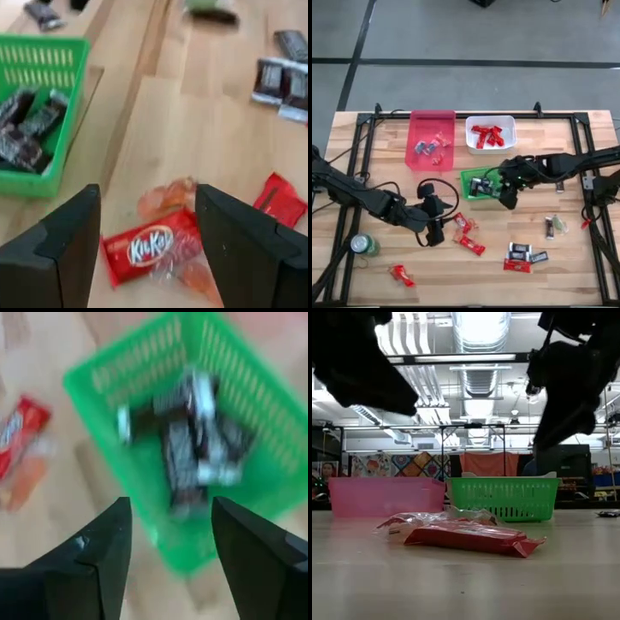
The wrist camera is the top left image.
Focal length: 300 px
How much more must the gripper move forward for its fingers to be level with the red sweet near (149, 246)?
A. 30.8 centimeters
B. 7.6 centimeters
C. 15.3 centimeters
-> B. 7.6 centimeters
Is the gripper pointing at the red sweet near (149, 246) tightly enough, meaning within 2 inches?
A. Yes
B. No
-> B. No
